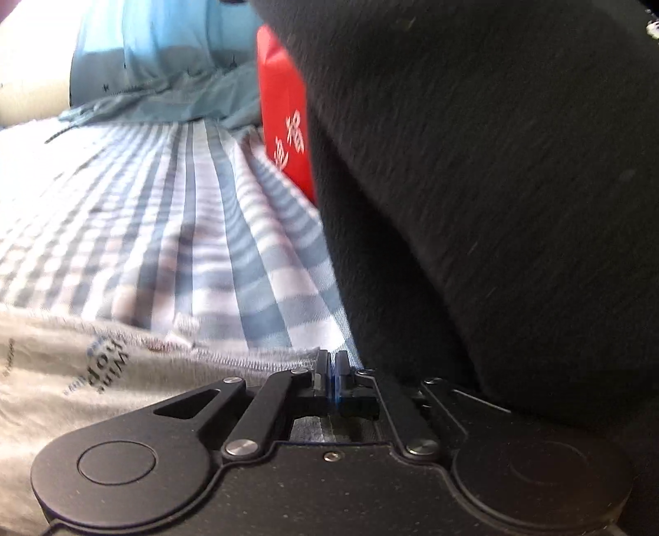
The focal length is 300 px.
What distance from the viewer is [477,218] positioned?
0.08m

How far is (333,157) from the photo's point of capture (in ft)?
0.47

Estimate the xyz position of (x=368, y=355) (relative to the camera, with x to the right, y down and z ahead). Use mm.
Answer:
(17, 34, 144)

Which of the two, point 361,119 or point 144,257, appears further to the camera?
point 144,257

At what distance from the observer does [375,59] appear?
0.288 ft

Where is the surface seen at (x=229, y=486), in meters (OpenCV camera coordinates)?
(-0.019, 0.037, 0.046)

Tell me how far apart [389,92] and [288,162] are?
28.7cm

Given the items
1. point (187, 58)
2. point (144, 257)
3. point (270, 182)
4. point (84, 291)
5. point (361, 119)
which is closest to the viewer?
point (361, 119)

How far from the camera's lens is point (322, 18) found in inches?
3.78

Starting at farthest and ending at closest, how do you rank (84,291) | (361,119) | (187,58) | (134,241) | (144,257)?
(187,58)
(134,241)
(144,257)
(84,291)
(361,119)

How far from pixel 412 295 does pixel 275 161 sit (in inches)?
13.09

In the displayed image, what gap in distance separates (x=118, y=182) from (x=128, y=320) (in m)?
0.30

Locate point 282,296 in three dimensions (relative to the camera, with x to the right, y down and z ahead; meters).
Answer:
(-0.036, 0.009, 0.218)

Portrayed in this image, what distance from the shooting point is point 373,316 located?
13.9cm

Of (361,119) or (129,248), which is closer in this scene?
(361,119)

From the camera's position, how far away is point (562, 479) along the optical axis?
38 millimetres

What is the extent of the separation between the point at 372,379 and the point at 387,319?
47mm

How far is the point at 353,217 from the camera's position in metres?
0.14

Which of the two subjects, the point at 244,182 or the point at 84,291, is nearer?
the point at 84,291

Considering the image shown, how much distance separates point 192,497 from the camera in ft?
0.13

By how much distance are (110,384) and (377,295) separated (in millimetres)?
147

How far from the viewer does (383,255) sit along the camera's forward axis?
5.18 inches

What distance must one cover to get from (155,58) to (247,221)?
1.23 meters
